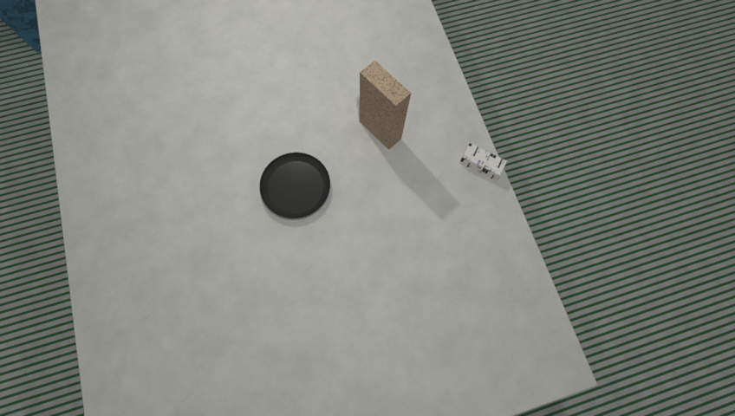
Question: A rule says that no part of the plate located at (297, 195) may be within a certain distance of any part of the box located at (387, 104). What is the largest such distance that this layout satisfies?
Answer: 14.8 centimeters.

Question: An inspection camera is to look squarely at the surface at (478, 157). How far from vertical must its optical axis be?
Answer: 0°.

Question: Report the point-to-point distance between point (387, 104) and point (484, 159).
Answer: 29.0 centimeters.

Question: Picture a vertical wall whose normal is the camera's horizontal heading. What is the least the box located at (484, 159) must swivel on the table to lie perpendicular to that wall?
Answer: 66°.

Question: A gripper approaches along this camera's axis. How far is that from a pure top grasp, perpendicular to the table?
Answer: 17°.

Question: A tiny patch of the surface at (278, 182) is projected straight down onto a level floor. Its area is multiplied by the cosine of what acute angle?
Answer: 0°.

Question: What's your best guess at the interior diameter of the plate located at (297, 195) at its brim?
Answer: 16.4 centimeters.

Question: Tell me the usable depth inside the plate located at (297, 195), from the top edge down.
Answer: 1.5 centimeters.

